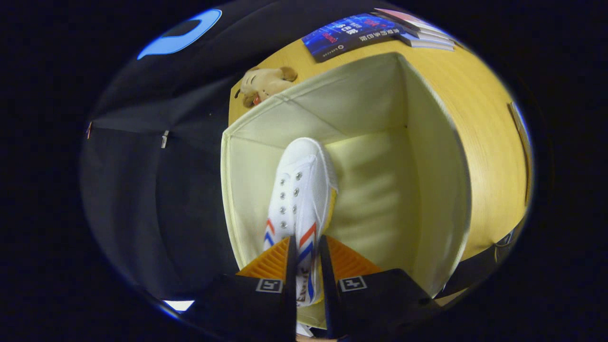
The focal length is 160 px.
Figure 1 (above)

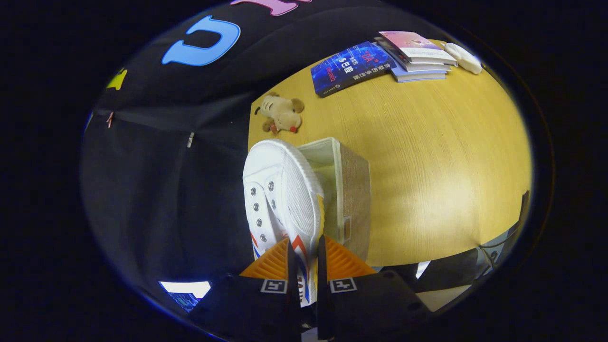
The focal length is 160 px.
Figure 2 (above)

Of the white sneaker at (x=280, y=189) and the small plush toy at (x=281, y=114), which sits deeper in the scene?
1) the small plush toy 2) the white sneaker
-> 1
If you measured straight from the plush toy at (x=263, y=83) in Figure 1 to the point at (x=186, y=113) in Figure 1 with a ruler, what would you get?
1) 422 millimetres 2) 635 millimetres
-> 2
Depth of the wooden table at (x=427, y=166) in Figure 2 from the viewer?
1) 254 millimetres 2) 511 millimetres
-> 1
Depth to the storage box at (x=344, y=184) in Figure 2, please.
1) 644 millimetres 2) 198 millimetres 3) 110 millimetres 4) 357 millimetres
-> 2
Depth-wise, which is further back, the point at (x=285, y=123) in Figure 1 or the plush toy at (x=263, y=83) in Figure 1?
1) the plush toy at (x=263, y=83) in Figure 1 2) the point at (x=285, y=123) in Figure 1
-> 1
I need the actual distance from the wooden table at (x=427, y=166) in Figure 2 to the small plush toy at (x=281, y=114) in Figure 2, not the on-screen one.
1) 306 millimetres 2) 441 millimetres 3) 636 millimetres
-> 2
